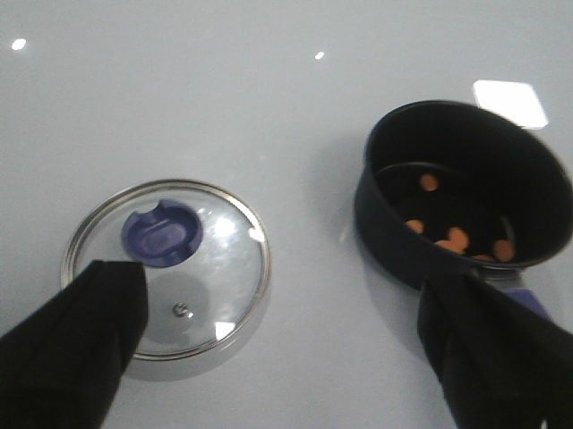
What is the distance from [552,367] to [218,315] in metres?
0.31

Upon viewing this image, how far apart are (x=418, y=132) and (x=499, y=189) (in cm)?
9.5

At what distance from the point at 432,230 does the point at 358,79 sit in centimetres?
22.1

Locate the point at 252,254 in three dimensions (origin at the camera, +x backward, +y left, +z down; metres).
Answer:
(-0.396, 0.031, 0.054)

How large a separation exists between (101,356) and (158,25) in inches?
22.27

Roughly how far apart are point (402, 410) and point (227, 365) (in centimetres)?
13.7

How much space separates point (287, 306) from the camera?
0.37m

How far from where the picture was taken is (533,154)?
386 mm

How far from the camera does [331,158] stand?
1.535 ft

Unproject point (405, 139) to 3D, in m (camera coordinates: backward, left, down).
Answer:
(-0.431, -0.115, -0.054)

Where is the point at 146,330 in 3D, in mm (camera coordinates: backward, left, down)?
(-350, 112, 107)

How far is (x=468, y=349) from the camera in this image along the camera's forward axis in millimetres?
82

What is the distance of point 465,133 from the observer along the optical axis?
420 millimetres

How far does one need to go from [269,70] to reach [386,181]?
0.21 metres

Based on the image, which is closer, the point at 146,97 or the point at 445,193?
the point at 445,193

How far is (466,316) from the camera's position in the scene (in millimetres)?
89

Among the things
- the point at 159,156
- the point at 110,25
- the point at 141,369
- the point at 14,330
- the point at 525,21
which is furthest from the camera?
the point at 525,21

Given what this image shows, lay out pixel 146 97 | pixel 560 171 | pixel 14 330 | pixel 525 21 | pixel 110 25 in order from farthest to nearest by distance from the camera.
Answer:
pixel 525 21 → pixel 110 25 → pixel 146 97 → pixel 560 171 → pixel 14 330

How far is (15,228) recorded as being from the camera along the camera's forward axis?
391 mm

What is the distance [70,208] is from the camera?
40.7 cm

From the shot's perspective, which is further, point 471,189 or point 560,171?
point 471,189

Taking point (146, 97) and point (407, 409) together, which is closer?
point (407, 409)

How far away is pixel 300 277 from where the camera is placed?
0.39 meters
